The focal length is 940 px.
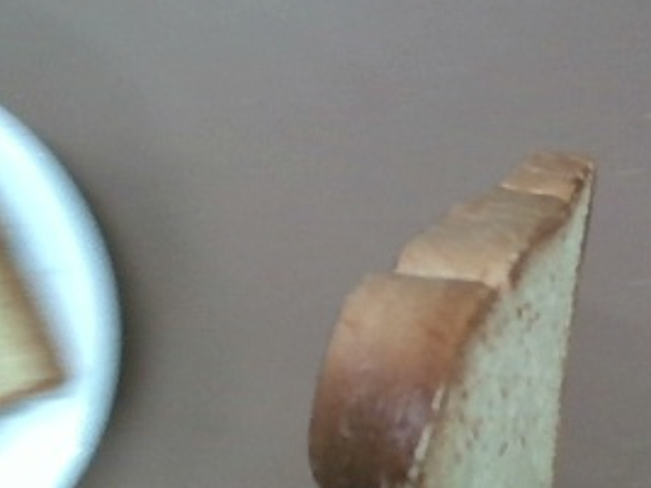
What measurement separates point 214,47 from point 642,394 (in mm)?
248

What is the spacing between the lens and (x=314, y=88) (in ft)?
1.369

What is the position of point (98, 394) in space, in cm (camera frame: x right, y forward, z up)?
(-9.1, 40.3, -6.1)

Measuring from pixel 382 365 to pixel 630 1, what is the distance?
0.319 meters

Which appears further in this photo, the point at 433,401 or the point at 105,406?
the point at 105,406

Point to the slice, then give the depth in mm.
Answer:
[489,348], 152 mm

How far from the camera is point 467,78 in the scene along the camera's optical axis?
1.352ft

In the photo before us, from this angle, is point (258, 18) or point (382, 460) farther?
point (258, 18)

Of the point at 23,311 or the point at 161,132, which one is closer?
the point at 23,311

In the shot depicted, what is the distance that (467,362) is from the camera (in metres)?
0.143

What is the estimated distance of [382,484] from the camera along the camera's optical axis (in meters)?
0.134

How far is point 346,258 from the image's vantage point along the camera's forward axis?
42.3 cm

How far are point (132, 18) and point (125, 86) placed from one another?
3.0 centimetres

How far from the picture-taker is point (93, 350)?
1.314 ft

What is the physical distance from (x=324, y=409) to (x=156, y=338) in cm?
29.9

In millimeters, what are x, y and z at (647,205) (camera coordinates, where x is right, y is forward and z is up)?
(146, 411, 17)

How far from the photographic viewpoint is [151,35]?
1.379 feet

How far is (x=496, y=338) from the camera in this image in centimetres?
15.5
